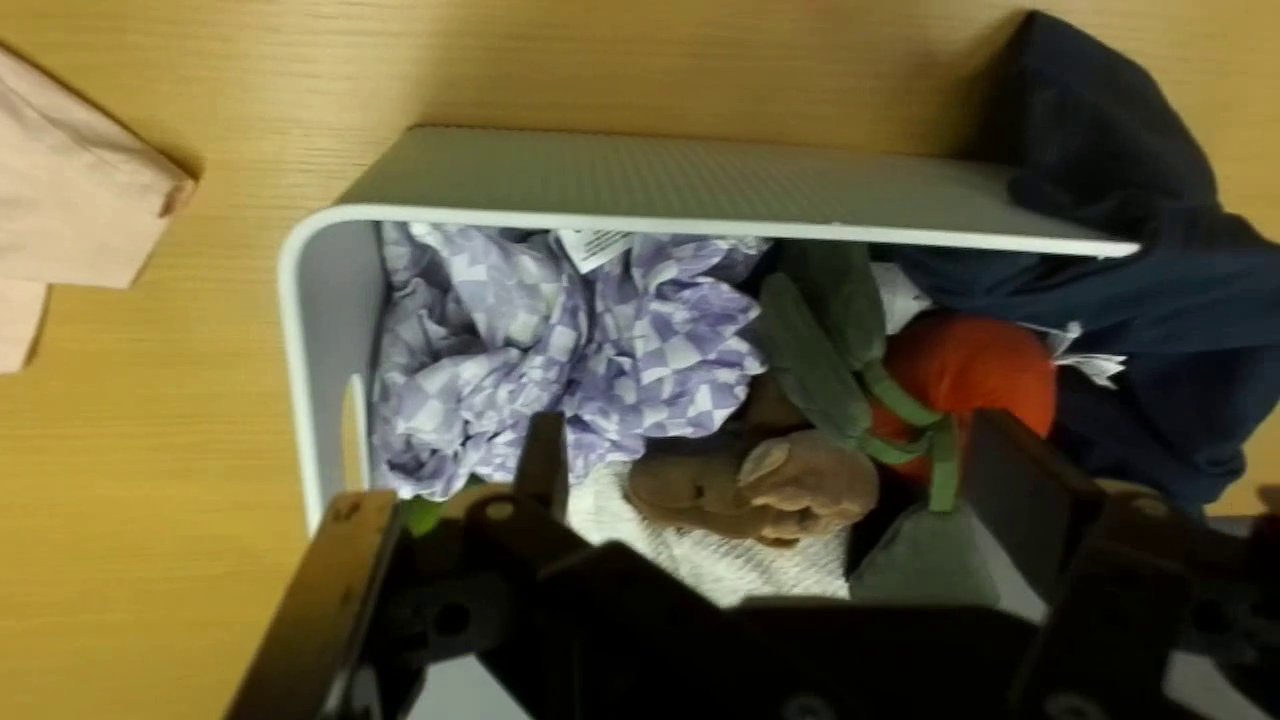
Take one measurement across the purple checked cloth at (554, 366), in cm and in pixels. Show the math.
Real size ≈ 17.5 cm
Edges: (379, 359), (751, 375)
Size in pixels = √((751 − 379)² + (375 − 359)²) = 372 px
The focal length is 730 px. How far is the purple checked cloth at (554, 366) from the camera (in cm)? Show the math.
Distance from the camera = focal length × real size ÷ size in pixels = 730 × 17.5 ÷ 372 = 34.3 cm
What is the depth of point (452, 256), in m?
0.33
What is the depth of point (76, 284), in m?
0.39
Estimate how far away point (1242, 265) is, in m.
0.27
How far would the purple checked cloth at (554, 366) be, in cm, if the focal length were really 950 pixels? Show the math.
Distance from the camera = focal length × real size ÷ size in pixels = 950 × 17.5 ÷ 372 = 44.7 cm
